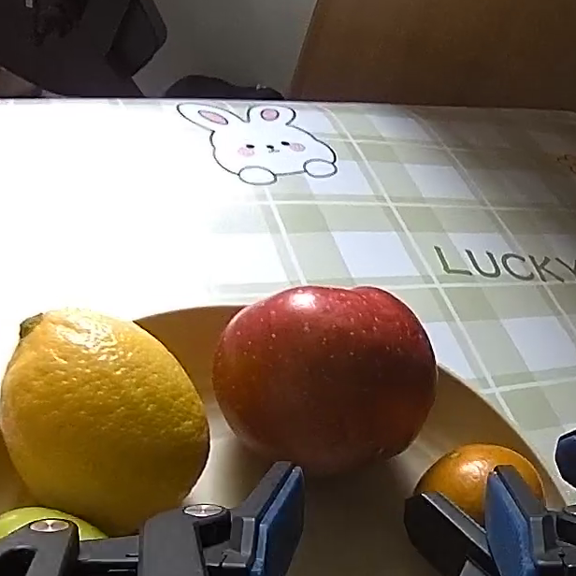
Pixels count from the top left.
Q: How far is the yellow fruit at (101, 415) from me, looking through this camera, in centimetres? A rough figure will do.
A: roughly 16 cm
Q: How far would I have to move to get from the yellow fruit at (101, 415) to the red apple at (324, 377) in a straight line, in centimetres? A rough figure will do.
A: roughly 6 cm
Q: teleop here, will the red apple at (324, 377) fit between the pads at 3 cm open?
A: no
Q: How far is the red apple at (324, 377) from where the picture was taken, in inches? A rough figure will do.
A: roughly 8 in
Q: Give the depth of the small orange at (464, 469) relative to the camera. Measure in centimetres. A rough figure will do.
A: roughly 20 cm
